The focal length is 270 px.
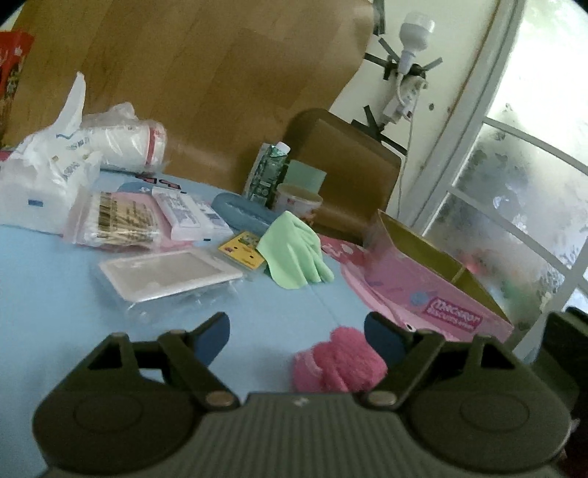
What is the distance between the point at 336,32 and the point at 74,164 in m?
0.539

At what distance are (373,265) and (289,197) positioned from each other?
17.7cm

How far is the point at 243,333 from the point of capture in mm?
201

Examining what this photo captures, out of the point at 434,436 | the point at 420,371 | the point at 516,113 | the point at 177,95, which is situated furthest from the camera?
the point at 516,113

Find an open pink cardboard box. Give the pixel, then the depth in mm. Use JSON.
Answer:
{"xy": [434, 294], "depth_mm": 373}

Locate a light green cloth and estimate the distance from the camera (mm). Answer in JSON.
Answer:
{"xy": [294, 257], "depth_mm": 302}

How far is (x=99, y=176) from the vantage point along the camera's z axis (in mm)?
294

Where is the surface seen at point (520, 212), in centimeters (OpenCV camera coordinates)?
(60.3, -11.0, 56.9)

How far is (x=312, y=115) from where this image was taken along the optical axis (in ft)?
1.765

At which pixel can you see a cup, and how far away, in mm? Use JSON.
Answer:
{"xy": [297, 202], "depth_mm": 453}

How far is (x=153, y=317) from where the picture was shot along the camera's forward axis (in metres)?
0.168

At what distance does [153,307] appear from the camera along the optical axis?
175mm

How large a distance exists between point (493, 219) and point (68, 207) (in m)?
0.881

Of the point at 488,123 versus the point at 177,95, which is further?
the point at 488,123

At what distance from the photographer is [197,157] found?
0.491 metres

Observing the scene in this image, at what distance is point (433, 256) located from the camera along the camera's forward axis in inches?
25.76

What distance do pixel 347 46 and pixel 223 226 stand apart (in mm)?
481

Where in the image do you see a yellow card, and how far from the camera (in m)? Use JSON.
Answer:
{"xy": [241, 250], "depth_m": 0.286}

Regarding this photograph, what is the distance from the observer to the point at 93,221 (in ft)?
0.567

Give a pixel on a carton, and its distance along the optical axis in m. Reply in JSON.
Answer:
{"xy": [268, 172], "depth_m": 0.502}

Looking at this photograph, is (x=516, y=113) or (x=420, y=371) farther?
(x=516, y=113)

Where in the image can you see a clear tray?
(165, 272)

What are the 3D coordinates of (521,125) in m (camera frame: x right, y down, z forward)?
(0.672, -0.389, 0.565)
